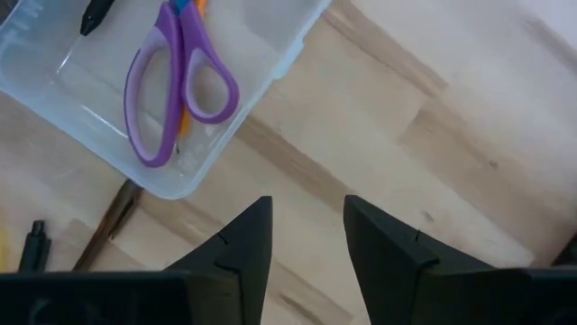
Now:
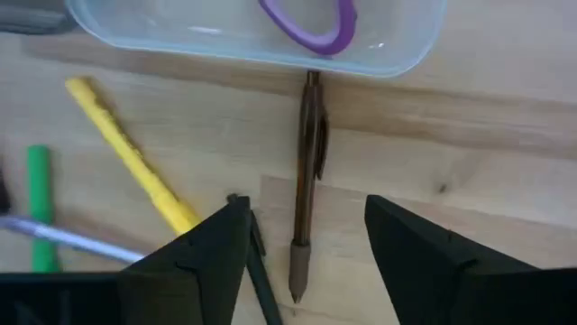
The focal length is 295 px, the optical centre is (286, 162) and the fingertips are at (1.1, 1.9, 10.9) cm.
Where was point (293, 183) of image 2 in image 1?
[91, 232]
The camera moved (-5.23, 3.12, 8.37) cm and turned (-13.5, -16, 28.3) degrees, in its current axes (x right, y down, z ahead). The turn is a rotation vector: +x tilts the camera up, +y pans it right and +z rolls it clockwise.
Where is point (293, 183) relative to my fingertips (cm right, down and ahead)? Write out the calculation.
In image 1: (91, 232)
Lens distortion: small
Corrected for the turn = (91, 232) rotated by (13.5, 16, -28.3) degrees = (227, 212)
Shift in x = 227 - 293 = -66 px
Pixels from centre = 227 - 286 = -59 px
Depth = (focal length · move right - pixels from centre · move ahead) / shift = (295 · (-5.23) - (-59) · 8.37) / (-66) = (-1542.85 - (-493.83)) / (-66) = -1049.02 / (-66) = 15.9 cm
Right of the camera = (x - centre x) · depth / focal length = (293 - 286) · 15.9 / 295 = 0.4 cm
Down from the camera = (y - centre y) · depth / focal length = (183 - 162) · 15.9 / 295 = 1.1 cm
From the fingertips = (right, down, depth) - fingertips = (0.4, 1.1, 15.9) - (1.1, 1.9, 10.9) = (-0.7, -0.8, 5.0) cm
Would the fingertips close on that exact spot? no
